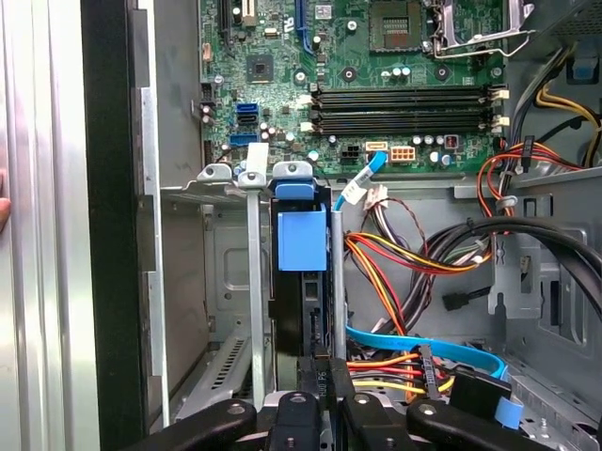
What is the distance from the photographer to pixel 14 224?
0.326 meters

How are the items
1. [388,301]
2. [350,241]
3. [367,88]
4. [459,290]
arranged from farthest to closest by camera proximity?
[459,290], [367,88], [350,241], [388,301]

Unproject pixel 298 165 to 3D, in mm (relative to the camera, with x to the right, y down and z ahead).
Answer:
(-1, -28, 161)

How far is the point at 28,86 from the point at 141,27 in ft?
0.812

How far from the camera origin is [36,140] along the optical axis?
32.4 centimetres

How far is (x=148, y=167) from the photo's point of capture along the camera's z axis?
15.4 cm

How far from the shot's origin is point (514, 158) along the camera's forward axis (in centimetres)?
28.4

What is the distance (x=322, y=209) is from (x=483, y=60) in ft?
0.730

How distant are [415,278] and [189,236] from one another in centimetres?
16.6

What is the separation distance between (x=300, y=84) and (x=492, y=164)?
16.3 cm

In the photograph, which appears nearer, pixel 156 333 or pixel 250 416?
pixel 250 416

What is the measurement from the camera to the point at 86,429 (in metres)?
0.332

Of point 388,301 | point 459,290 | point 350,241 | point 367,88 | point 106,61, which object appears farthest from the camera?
point 459,290

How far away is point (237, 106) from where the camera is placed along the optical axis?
0.968 feet

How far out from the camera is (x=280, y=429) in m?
0.094

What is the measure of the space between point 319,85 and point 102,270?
0.723ft

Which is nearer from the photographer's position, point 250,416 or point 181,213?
point 250,416

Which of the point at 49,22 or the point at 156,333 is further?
the point at 49,22

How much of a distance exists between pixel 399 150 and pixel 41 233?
1.038 ft

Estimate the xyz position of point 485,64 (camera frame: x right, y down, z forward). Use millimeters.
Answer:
(149, -134, 296)

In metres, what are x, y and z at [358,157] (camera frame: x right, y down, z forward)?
(0.047, -0.059, 0.300)

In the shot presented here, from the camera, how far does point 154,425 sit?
0.157 metres

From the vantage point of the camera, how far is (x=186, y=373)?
0.775 ft
